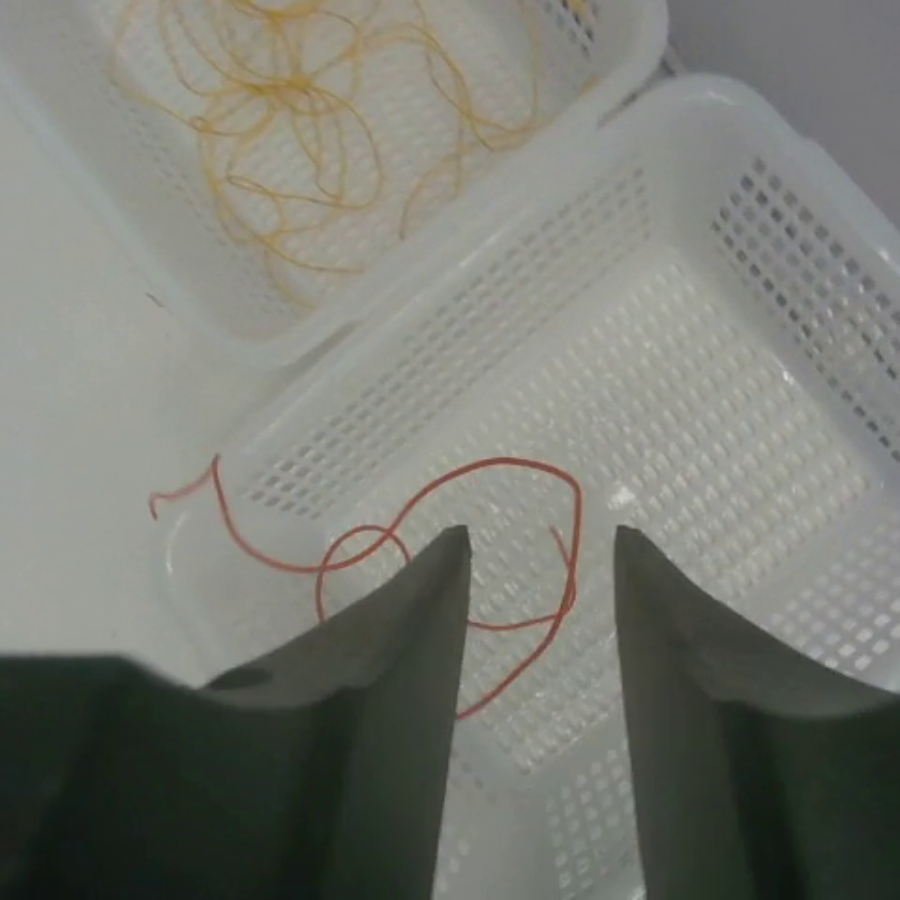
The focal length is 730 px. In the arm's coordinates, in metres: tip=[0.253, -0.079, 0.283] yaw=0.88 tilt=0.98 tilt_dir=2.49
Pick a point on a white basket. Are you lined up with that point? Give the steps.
White basket: at (692, 323)
Going straight down, the gripper lands at: (572, 537)
Gap right in the picture ≈ 0.069 m
Gap up in the picture ≈ 0.119 m
Picture right, in the arm's axes = (cos(yaw), sin(yaw)) = (cos(0.88), sin(0.88)) = (0.637, 0.771)
Picture up, in the arm's axes = (-sin(yaw), cos(yaw)) = (-0.771, 0.637)
Move = gap right * picture right + gap up * picture up = 0.069 * (0.637, 0.771) + 0.119 * (-0.771, 0.637) = (-0.048, 0.129) m
New position = tip + move = (0.253, -0.079) + (-0.048, 0.129) = (0.205, 0.050) m
Length of the move = sqrt((-0.048)^2 + 0.129^2) = 0.138 m
Lined up (within 0.02 m)? 0.138 >= 0.02, so no
